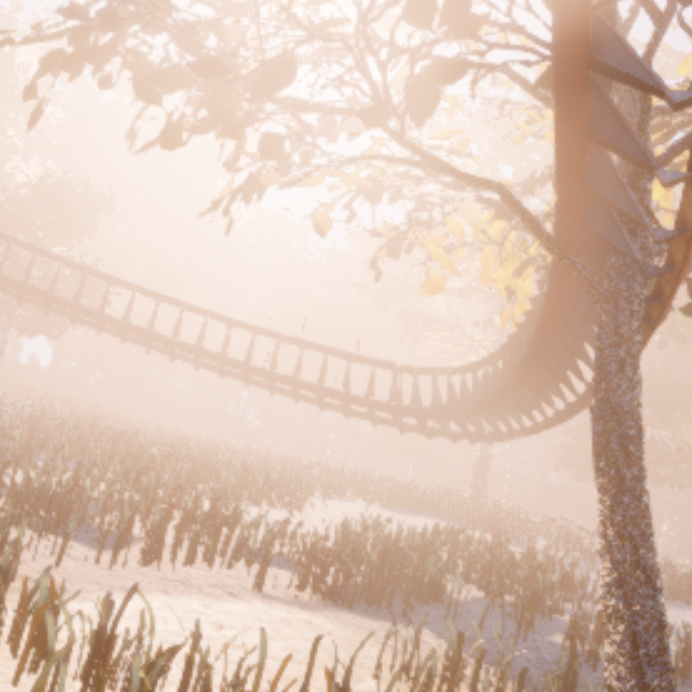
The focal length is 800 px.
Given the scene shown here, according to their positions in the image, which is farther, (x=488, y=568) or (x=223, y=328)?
(x=223, y=328)

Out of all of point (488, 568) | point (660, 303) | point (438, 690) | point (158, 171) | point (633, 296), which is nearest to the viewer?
point (633, 296)

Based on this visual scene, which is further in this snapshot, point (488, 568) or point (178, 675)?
point (488, 568)

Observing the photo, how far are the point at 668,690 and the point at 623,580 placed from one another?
1081mm

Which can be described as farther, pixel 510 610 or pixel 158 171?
pixel 158 171

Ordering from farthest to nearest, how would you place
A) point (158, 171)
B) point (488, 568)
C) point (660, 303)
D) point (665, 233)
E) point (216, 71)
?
point (158, 171)
point (488, 568)
point (660, 303)
point (665, 233)
point (216, 71)

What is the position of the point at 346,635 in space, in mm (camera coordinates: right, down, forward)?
(19, 4807, 13798)

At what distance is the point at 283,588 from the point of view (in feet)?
52.4

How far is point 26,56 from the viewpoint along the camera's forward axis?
51.9 m

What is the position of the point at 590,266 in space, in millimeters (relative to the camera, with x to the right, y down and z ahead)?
(3274, -1098, 10537)

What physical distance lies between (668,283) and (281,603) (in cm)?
896

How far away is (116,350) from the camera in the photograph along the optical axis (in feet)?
224

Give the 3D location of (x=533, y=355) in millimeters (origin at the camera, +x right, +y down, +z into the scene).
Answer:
(3549, 138, 15045)

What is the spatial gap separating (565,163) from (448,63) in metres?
1.68

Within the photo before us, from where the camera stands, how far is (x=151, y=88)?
8.96 metres

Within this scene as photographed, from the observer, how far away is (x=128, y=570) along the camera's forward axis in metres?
14.5

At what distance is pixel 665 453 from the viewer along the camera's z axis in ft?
159

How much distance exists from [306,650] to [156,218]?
178 feet

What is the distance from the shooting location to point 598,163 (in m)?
8.89

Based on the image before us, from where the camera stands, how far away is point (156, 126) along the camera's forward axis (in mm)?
65898

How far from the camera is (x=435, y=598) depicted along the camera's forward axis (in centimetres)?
1866

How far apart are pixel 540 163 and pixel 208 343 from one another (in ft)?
118

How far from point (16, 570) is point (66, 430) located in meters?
19.4
